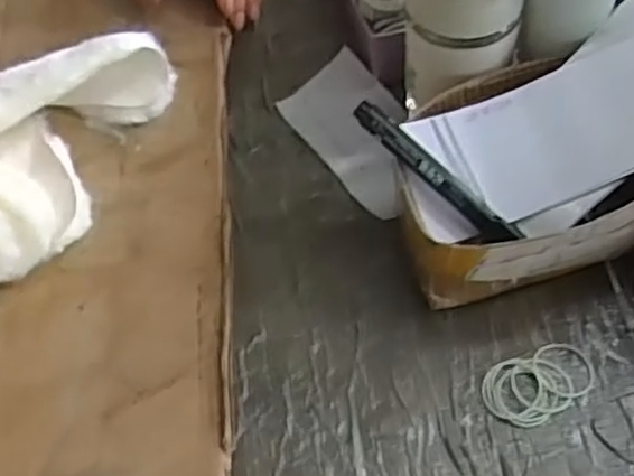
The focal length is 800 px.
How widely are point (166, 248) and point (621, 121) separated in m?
0.331

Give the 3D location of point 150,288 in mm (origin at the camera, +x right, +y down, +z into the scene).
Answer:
(-119, 37, 584)

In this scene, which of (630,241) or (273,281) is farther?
(273,281)

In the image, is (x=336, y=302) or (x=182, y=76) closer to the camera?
(x=336, y=302)

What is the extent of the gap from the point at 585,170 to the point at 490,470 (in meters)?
0.208

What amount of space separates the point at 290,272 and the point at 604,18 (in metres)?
0.285

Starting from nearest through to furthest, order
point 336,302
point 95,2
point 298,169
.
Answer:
point 336,302 → point 298,169 → point 95,2

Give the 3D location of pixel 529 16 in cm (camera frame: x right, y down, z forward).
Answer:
(14.9, -15.4, 56.9)

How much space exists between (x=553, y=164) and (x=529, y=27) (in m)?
0.103

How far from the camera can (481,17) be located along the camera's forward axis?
1.790 feet

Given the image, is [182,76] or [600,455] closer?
[600,455]

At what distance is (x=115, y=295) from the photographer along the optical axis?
1.911 feet

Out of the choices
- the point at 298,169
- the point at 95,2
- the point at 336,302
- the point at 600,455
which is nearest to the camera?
the point at 600,455

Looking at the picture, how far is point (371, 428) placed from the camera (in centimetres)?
53.5

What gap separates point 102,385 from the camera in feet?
1.792

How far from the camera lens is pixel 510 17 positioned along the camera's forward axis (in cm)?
55.5

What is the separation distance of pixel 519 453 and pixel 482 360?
70 mm

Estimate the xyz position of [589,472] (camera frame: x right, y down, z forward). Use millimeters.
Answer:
(177, 151, 500)

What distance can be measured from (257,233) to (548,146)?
0.227 metres

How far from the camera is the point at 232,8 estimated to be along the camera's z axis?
0.704 meters

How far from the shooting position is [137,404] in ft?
1.760

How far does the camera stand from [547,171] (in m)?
0.539

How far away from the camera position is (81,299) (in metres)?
0.583
